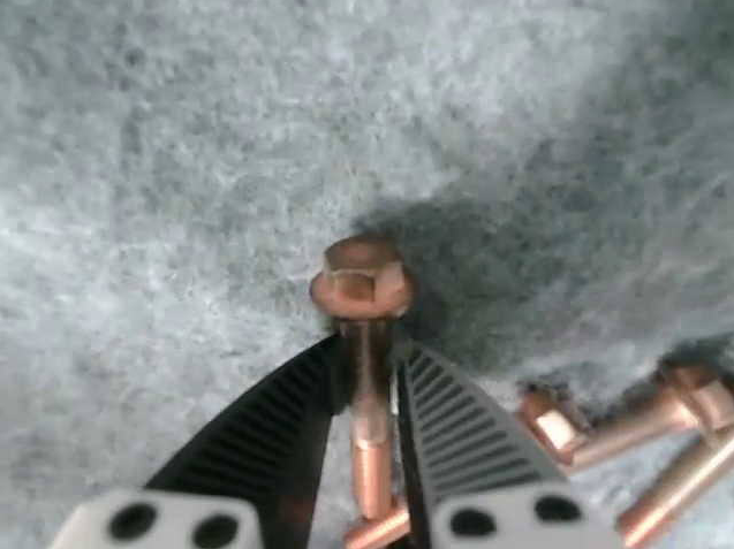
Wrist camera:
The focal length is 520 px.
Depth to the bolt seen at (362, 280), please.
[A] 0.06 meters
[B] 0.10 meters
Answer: B
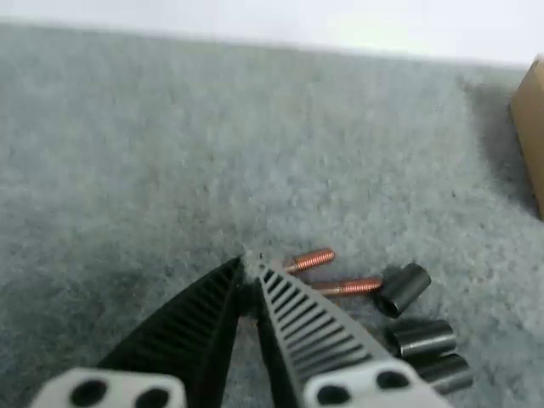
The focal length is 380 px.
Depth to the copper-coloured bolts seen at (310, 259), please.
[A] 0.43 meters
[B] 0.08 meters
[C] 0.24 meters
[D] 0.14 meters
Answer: C
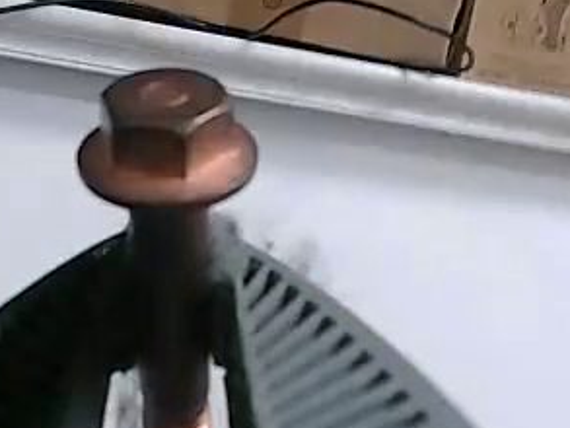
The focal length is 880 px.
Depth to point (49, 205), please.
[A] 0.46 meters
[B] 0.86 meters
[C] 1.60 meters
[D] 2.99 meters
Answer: A
